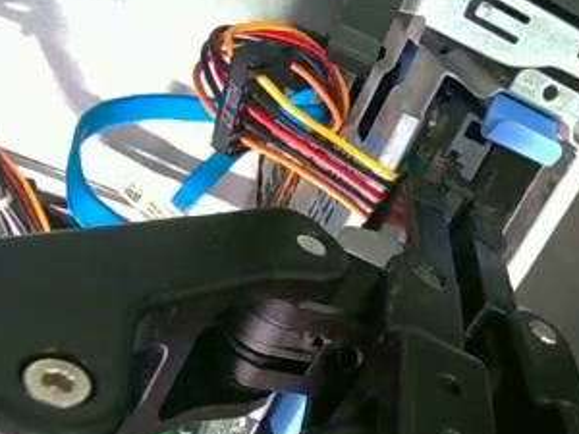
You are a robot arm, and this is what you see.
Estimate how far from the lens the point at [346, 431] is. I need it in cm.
about 8.8 centimeters
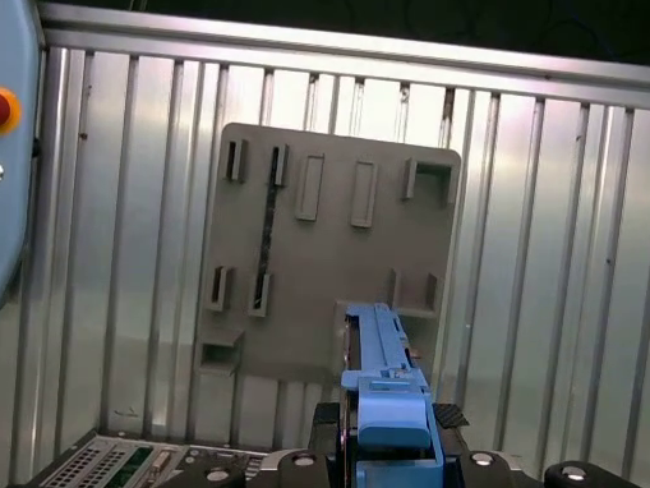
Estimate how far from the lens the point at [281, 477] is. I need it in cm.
about 10.4 centimeters
